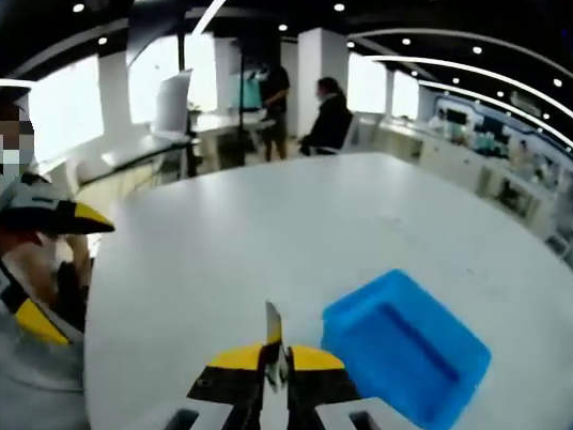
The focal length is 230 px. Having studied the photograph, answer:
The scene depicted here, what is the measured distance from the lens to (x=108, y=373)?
0.146 meters

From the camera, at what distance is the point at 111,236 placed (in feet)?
1.243

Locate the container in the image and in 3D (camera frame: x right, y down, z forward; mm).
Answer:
(404,361), at (136, 160, 190)

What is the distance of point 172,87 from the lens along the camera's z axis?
2.098ft

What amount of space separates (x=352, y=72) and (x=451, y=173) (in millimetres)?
3117

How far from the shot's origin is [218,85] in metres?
3.534

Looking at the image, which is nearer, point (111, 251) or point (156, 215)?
point (111, 251)

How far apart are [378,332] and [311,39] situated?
4.093 meters

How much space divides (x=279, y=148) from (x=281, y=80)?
31.69 inches

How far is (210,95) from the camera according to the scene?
11.681ft

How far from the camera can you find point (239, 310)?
0.258 metres

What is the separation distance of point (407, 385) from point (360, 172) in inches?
26.58

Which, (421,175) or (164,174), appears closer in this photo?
(421,175)

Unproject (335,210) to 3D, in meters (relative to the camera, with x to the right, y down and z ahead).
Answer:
(0.108, -0.011, 0.495)

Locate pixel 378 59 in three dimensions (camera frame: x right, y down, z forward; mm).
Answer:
(2042, -3422, 3780)

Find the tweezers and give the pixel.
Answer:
(272, 331)

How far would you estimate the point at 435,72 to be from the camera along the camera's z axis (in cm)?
357.2

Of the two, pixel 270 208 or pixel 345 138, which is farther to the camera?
pixel 345 138

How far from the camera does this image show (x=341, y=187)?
0.614m
